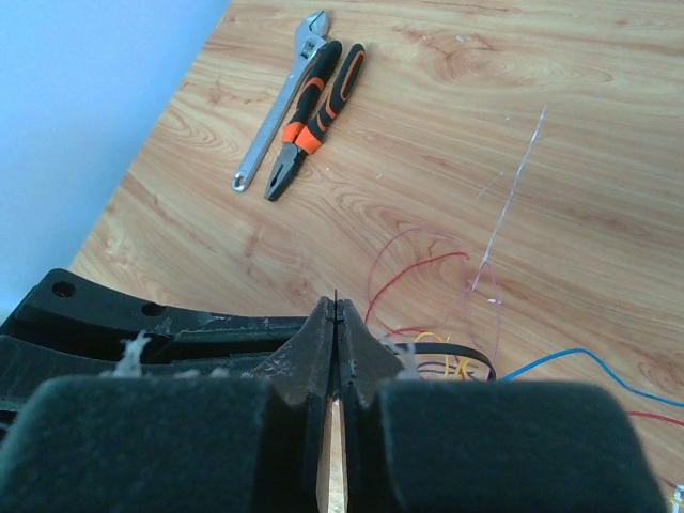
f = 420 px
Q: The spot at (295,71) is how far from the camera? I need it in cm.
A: Estimated at 51.0 centimeters.
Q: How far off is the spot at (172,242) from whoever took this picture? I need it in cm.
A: Around 54.0 centimeters.
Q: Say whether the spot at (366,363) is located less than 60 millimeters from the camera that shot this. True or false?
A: false
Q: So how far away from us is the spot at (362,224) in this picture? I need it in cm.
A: Close to 40.3 centimeters.
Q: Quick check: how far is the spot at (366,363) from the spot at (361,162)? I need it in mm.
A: My estimate is 359 millimeters.
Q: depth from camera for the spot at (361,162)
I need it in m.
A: 0.427 meters from the camera.
